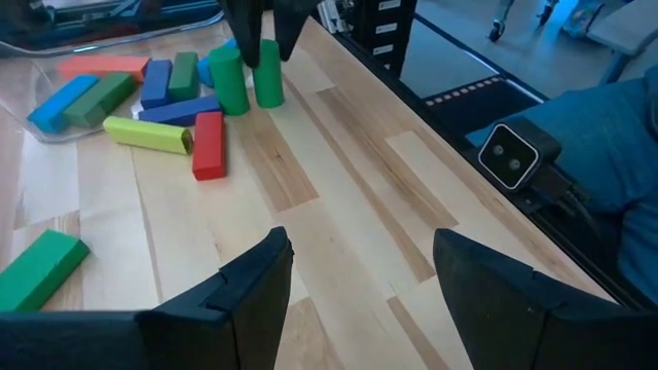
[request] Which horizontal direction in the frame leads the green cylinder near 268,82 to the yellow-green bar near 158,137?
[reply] left
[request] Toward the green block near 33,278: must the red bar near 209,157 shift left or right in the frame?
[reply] left
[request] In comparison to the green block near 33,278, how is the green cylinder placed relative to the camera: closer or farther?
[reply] farther
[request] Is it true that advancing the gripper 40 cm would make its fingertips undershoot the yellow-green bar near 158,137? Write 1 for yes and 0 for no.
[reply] 0
